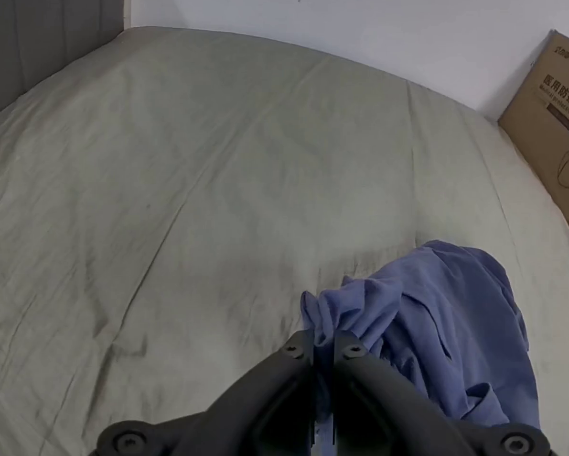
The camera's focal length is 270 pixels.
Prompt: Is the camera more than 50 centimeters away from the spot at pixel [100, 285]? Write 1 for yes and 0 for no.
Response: 0

